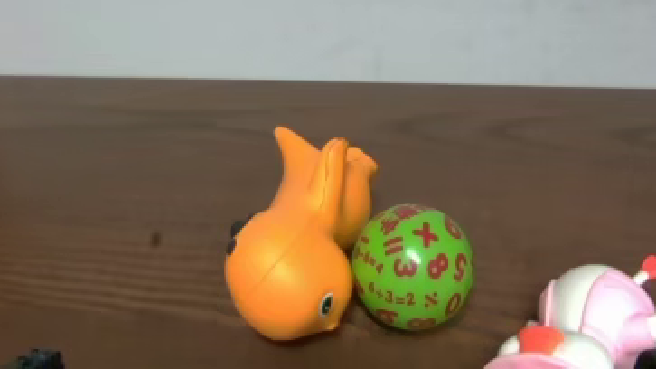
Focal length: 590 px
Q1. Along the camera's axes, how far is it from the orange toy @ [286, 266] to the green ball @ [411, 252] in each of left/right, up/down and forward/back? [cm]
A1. right 6.3cm / up 0.7cm / forward 0.1cm

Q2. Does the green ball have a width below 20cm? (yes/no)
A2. yes

